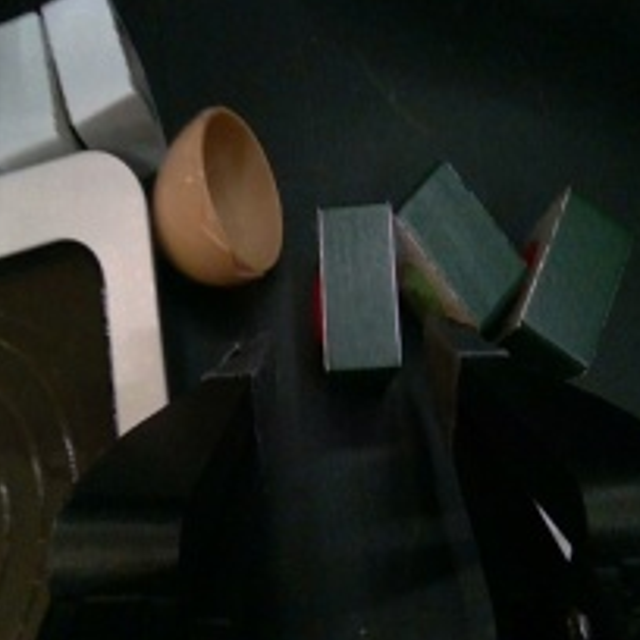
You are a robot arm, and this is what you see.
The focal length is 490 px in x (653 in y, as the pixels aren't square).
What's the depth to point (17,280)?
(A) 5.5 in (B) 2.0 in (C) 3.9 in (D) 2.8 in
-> A
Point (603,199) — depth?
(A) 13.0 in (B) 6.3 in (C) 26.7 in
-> B
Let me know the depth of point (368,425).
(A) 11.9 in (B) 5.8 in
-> B
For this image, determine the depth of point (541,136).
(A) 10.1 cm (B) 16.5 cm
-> B
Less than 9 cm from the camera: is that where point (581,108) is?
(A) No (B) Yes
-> A
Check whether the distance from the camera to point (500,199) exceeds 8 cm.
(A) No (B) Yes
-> B
